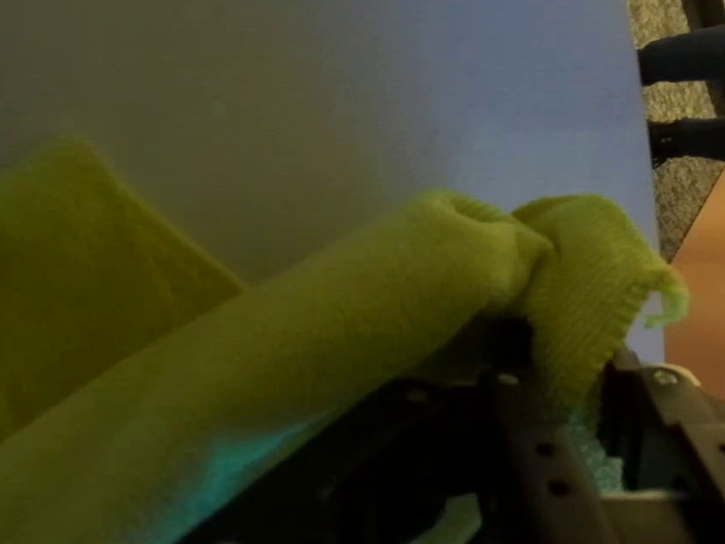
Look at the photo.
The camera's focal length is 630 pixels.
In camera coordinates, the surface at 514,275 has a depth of 14 cm.
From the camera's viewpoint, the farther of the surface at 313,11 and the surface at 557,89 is the surface at 557,89.
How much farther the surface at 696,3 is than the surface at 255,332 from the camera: 140 cm.
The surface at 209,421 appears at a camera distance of 12 cm.
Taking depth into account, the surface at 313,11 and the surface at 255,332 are 9 cm apart.
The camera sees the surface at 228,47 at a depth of 16 cm.
